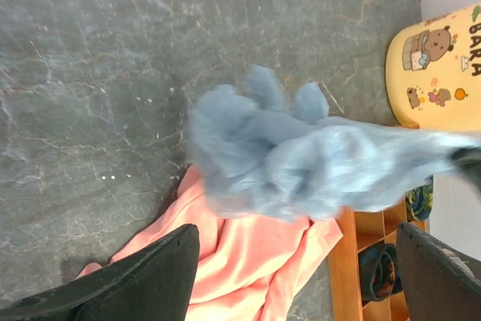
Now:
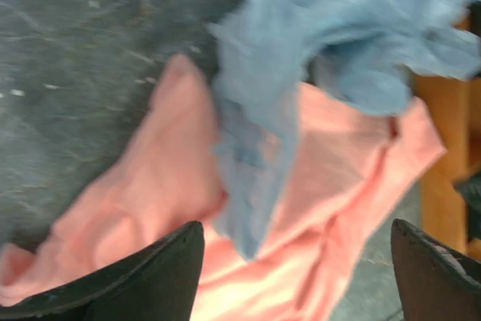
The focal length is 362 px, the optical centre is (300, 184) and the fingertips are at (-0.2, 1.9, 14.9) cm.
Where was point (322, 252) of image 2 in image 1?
[267, 299]
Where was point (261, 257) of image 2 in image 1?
[231, 291]
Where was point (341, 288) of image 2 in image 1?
out of view
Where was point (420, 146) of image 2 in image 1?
[327, 232]
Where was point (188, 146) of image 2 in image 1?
[195, 216]
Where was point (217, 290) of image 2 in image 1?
[203, 308]
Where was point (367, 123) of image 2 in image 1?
[296, 217]
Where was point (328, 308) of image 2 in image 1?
out of view
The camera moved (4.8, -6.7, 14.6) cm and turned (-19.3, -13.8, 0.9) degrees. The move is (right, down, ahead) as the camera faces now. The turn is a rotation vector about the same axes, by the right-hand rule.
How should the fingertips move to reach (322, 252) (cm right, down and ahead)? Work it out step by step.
Match in image 1: (267, 299)
Lens distortion: small
Without the rotation = (267, 299) rotated by (19.3, 13.8, -0.9) degrees = (356, 173)
Disparity in y = 173 - 252 = -79 px
Pixels from centre = 173 - 184 = -11 px
Depth = (focal length * move down - pixels from centre * move ahead) / disparity = (362 * (-6.7) - (-11) * 14.6) / (-79) = (-2425.4 - (-160.6)) / (-79) = -2264.8 / (-79) = 28.7 cm
Right of the camera = (x - centre x) * depth / focal length = (322 - 300) * 28.7 / 362 = 1.7 cm
Down from the camera = (y - centre y) * depth / focal length = (252 - 184) * 28.7 / 362 = 5.4 cm
Offset = (right, down, depth) - fingertips = (1.7, 5.4, 28.7) - (-0.2, 1.9, 14.9) = (1.9, 3.5, 13.8) cm
Would the fingertips close on that exact spot? no
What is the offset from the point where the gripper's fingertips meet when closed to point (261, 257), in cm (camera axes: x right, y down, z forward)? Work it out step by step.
Match in image 1: (231, 291)
Lens distortion: small
Without the rotation = (231, 291) rotated by (19.3, 13.8, -0.9) degrees = (321, 165)
Disparity in y = 165 - 257 = -92 px
Pixels from centre = 165 - 184 = -19 px
Depth = (focal length * move down - pixels from centre * move ahead) / disparity = (362 * (-6.7) - (-19) * 14.6) / (-92) = (-2425.4 - (-277.4)) / (-92) = -2148 / (-92) = 23.3 cm
Right of the camera = (x - centre x) * depth / focal length = (261 - 300) * 23.3 / 362 = -2.5 cm
Down from the camera = (y - centre y) * depth / focal length = (257 - 184) * 23.3 / 362 = 4.7 cm
Offset = (right, down, depth) - fingertips = (-2.5, 4.7, 23.3) - (-0.2, 1.9, 14.9) = (-2.3, 2.8, 8.4) cm
Would the fingertips close on that exact spot? no
